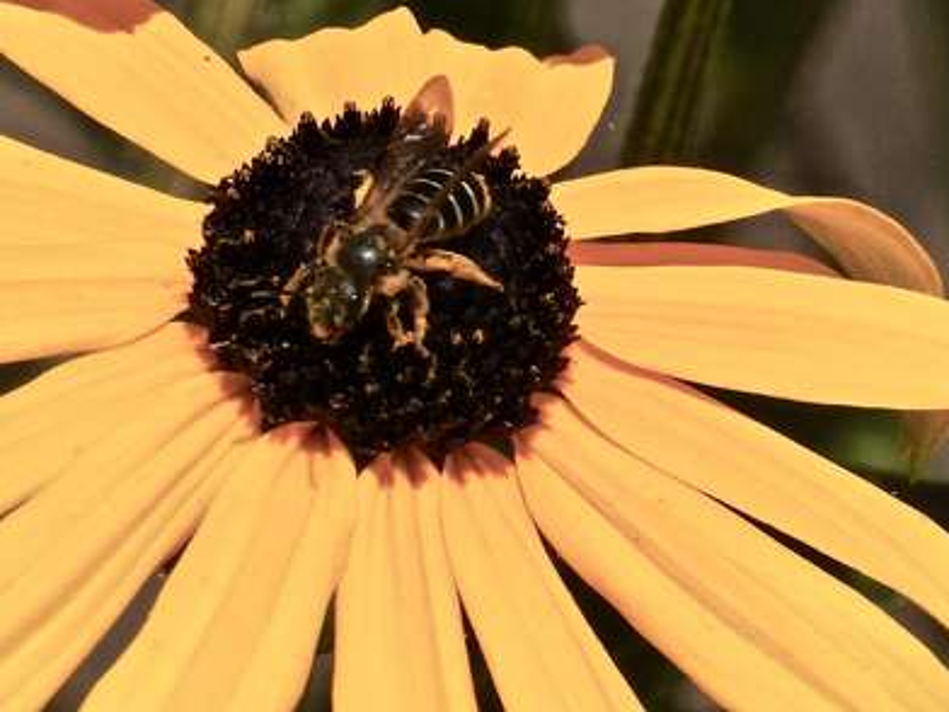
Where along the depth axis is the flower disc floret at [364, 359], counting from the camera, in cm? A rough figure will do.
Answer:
Roughly 13 centimeters.
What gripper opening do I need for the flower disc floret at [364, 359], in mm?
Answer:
15 millimeters
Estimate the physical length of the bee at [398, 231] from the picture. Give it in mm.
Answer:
My estimate is 10 millimeters.
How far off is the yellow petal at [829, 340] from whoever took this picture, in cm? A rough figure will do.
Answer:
I'd estimate 13 centimeters.
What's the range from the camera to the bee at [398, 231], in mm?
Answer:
126 millimeters or so.
